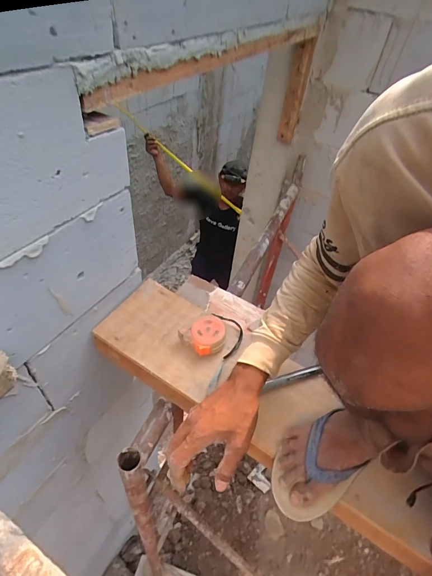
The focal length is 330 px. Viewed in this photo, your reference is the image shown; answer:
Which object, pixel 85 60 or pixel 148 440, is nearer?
pixel 85 60

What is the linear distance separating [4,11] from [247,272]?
2.390ft

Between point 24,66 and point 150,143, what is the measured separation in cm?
170.2

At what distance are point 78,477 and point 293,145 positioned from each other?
131.4 cm

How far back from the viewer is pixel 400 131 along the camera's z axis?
0.730 ft

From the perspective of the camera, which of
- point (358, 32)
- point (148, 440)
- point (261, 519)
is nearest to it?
point (148, 440)

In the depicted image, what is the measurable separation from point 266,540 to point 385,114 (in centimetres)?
230.5

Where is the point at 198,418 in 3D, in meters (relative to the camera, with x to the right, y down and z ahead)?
(-0.022, 0.164, 0.418)

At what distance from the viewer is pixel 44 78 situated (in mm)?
381

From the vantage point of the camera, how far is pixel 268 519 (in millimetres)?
1975

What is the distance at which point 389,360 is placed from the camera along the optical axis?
17.9 centimetres

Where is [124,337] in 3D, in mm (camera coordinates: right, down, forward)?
(-184, 100, 667)

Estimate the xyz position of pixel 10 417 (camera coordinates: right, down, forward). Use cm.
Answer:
(-36.8, 23.2, 59.3)

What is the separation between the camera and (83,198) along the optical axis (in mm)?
510

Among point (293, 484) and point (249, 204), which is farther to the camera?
point (249, 204)

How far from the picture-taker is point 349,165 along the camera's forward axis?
0.271m

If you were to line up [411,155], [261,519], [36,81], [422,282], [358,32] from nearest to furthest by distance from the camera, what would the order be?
1. [422,282]
2. [411,155]
3. [36,81]
4. [358,32]
5. [261,519]

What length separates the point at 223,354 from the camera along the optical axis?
66.0 cm

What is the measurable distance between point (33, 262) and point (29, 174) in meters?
0.128

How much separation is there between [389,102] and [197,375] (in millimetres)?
518

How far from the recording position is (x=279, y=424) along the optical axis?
58.2cm

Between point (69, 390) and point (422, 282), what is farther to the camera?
point (69, 390)

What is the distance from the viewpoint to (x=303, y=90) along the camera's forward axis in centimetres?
112.8
